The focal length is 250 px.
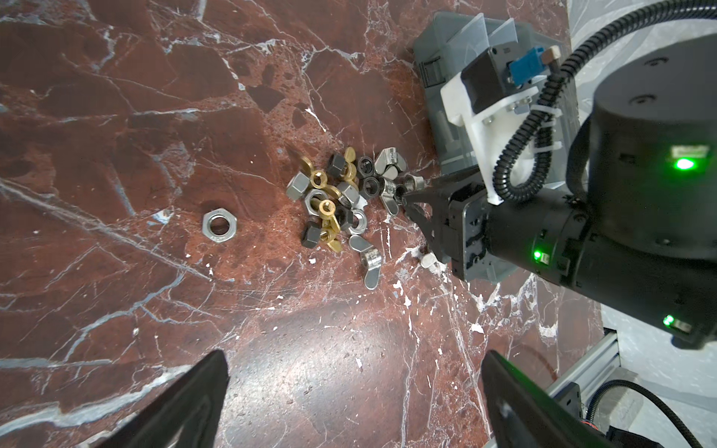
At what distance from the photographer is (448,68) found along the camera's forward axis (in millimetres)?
280

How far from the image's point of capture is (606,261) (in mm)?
137

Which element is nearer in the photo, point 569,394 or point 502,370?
point 502,370

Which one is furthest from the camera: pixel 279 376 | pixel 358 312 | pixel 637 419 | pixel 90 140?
pixel 637 419

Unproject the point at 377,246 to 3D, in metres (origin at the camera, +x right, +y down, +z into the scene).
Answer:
(0.024, 0.024, 0.280)

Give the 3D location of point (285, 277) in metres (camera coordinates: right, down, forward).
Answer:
(-0.065, 0.047, 0.231)

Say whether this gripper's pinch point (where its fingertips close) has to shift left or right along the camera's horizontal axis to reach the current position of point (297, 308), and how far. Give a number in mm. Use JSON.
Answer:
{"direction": "left", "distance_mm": 55}

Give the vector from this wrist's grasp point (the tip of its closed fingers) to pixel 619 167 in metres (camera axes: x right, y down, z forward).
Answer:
(0.104, -0.071, 0.004)

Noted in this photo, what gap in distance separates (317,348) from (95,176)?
0.214m

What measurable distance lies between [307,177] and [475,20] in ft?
0.905

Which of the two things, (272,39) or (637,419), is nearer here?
(272,39)

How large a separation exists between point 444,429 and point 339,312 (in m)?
0.213

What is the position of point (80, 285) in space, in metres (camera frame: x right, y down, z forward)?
(-0.184, 0.039, 0.167)

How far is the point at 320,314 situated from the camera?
0.807 feet

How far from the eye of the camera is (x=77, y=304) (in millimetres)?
166

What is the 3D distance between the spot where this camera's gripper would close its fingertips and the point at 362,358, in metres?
0.189

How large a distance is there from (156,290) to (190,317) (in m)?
0.030

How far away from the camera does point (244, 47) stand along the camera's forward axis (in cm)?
22.3

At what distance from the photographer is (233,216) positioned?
213 millimetres

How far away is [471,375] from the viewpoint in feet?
1.126

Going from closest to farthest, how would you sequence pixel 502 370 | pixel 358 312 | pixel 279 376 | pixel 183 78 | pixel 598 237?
pixel 502 370 → pixel 598 237 → pixel 183 78 → pixel 279 376 → pixel 358 312

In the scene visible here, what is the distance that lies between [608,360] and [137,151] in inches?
33.86

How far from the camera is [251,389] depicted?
21.4 cm

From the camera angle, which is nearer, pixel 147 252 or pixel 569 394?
pixel 147 252

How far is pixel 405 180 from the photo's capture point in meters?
0.295

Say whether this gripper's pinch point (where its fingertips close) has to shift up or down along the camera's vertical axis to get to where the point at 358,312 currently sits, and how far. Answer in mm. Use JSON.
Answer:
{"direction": "down", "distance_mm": 38}

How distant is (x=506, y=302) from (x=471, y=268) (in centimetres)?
25.1
